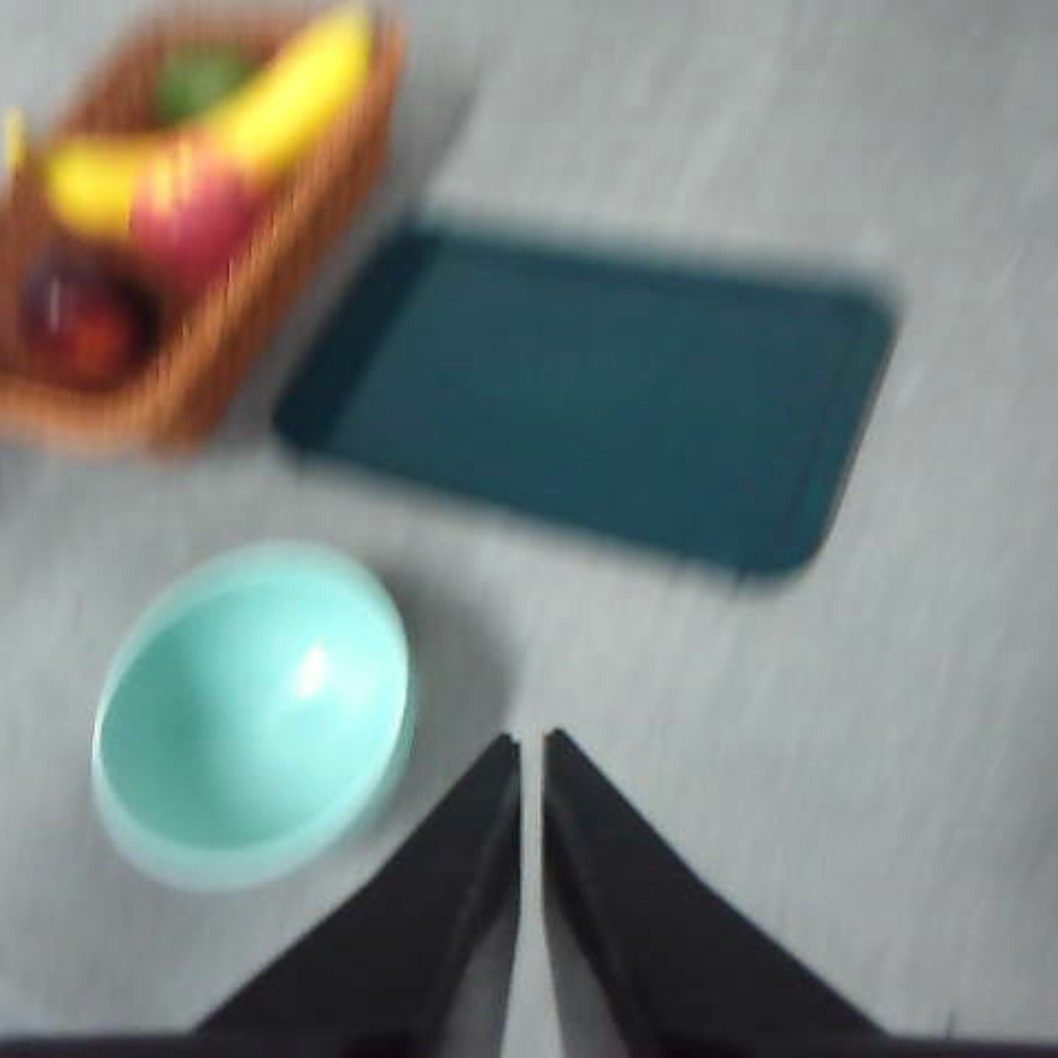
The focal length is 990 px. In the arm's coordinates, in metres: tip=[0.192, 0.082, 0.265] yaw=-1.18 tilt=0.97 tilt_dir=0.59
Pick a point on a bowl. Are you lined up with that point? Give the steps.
Bowl: at (252, 732)
Where the gripper would land if it went straight down: (734, 1019)
Error right in the picture ≈ -0.182 m
Error up in the picture ≈ 0.107 m
Picture right, in the arm's axes = (cos(yaw), sin(yaw)) = (cos(-1.18), sin(-1.18)) = (0.381, -0.925)
Picture up, in the arm's axes = (-sin(yaw), cos(yaw)) = (0.925, 0.381)
Move = error right × picture right + error up × picture up = -0.182 × (0.381, -0.925) + 0.107 × (0.925, 0.381) = (0.030, 0.209) m
Goal = tip + move = (0.192, 0.082) + (0.030, 0.209) = (0.222, 0.291) m
Distance to move = √(0.030² + 0.209²) = 0.211 m
Lined up (within 0.02 m)? 0.211 ≥ 0.02, so no
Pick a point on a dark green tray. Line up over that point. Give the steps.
Dark green tray: at (649, 402)
Where the gripper would land if it went straight down: (734, 1019)
Error right in the picture ≈ -0.010 m
Error up in the picture ≈ 0.248 m
Picture right, in the arm's axes = (cos(yaw), sin(yaw)) = (cos(-1.18), sin(-1.18)) = (0.381, -0.925)
Picture up, in the arm's axes = (-sin(yaw), cos(yaw)) = (0.925, 0.381)
Move = error right × picture right + error up × picture up = -0.010 × (0.381, -0.925) + 0.248 × (0.925, 0.381) = (0.226, 0.104) m
Goal = tip + move = (0.192, 0.082) + (0.226, 0.104) = (0.418, 0.186) m
Distance to move = √(0.226² + 0.104²) = 0.249 m
Lined up already (within 0.02 m)? 0.249 ≥ 0.02, so no
